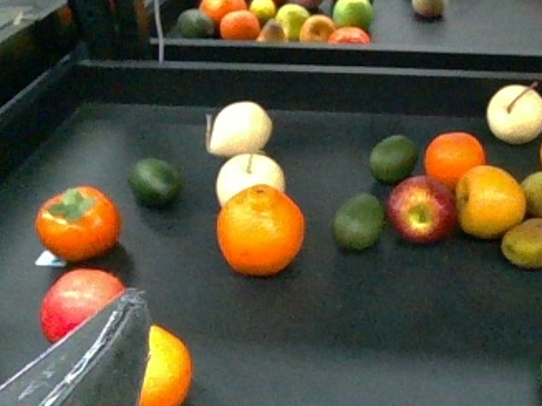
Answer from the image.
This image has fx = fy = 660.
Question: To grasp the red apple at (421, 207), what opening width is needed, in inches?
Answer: Approximately 3.2 inches

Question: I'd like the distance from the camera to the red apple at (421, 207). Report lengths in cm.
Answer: Approximately 76.6 centimeters

